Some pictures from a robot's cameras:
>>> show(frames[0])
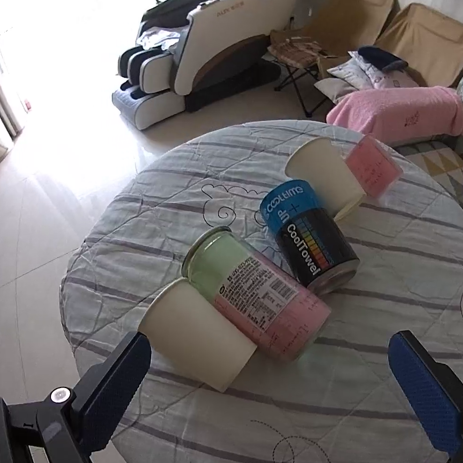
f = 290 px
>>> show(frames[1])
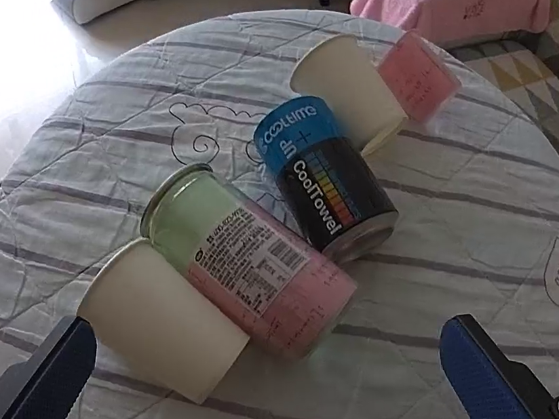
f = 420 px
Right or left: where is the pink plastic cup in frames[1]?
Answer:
right
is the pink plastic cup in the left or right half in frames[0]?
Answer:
right
